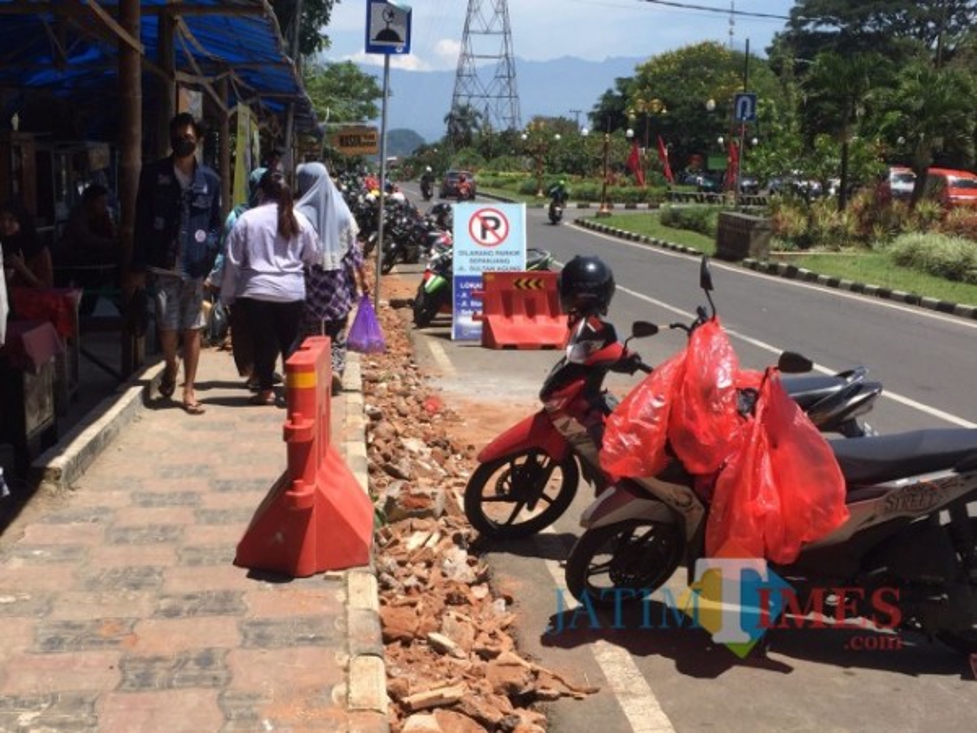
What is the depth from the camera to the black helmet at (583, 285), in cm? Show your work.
Edge pixels: (585, 254), (585, 316)
True size across the view: about 30.1 cm
Size in pixels = 316 - 254 = 62 px
Focal length: about 1140 px
Depth = focal length * true size / size in pixels = 1140 * 30.1 / 62 = 553.5 cm
